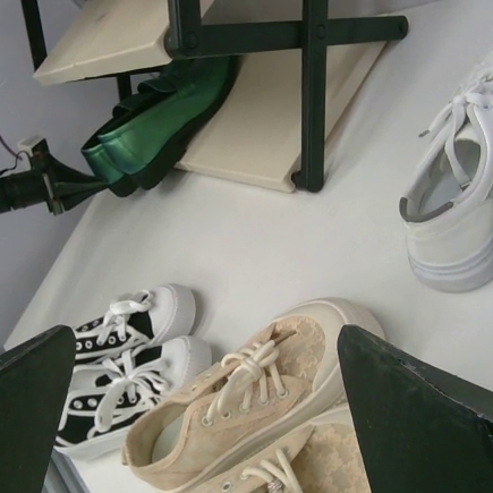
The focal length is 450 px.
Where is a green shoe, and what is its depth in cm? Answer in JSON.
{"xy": [146, 138], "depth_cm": 67.3}
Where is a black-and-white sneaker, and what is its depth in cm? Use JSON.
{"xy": [150, 317], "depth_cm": 52.4}
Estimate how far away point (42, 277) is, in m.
0.975
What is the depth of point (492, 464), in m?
0.068
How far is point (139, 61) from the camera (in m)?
0.418
